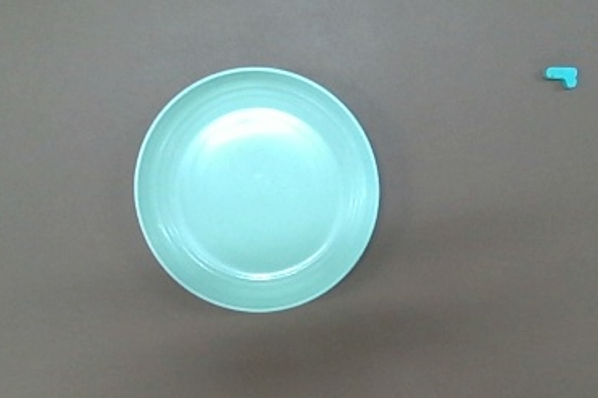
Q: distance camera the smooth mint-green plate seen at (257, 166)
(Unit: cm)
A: about 51.8 centimetres
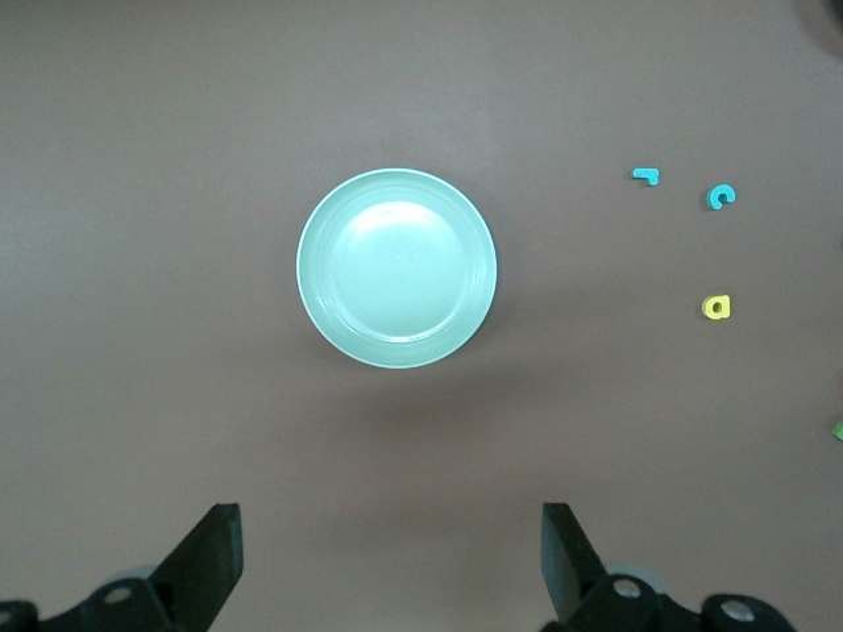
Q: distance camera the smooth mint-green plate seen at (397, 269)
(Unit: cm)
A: about 52.2 centimetres
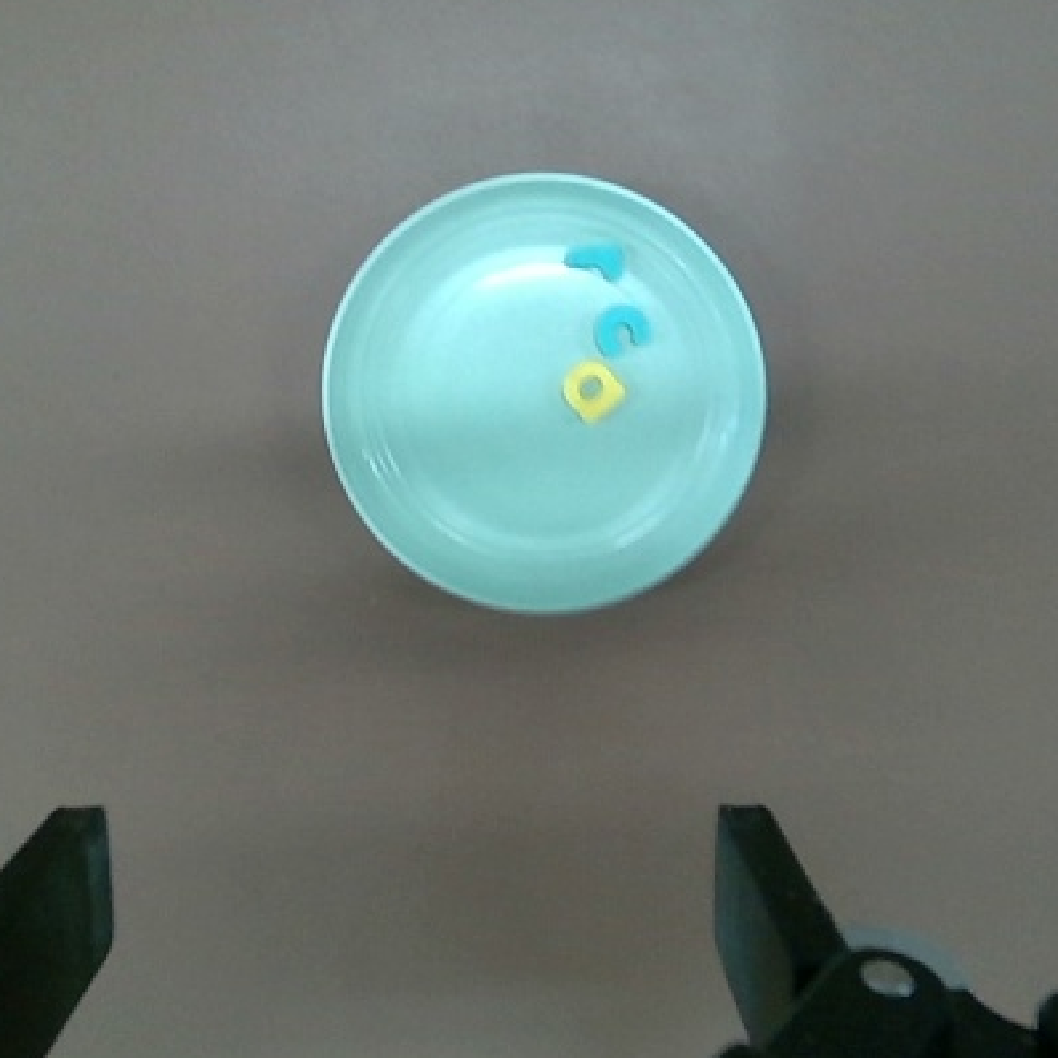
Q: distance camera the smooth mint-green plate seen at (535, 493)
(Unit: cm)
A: about 48.4 centimetres
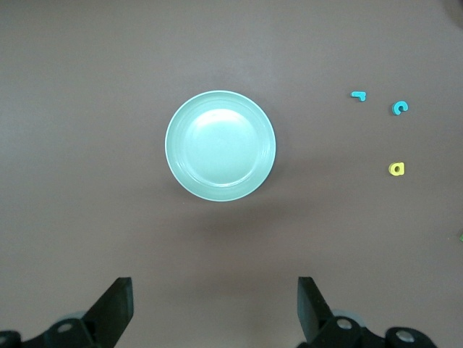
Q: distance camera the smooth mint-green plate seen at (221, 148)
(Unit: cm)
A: about 51.9 centimetres
